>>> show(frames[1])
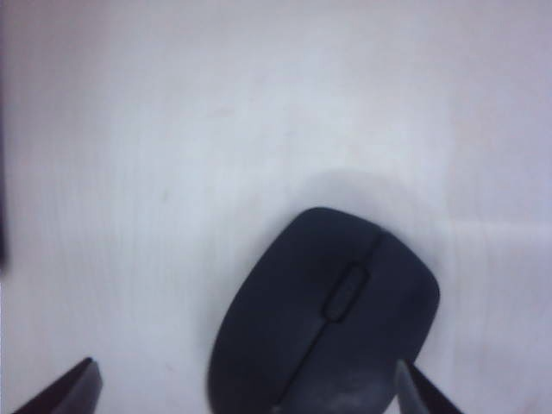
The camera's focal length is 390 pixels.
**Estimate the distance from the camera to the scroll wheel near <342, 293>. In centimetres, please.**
12.0

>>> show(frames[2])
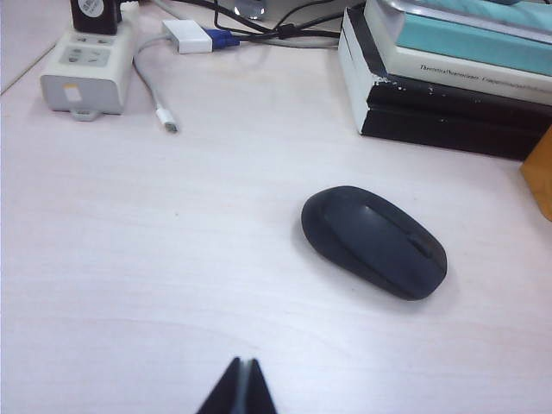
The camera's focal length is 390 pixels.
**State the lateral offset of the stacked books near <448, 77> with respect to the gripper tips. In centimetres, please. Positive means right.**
15.8

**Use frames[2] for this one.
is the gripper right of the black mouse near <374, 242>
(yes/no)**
no

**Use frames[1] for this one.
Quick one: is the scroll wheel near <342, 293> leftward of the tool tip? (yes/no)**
no

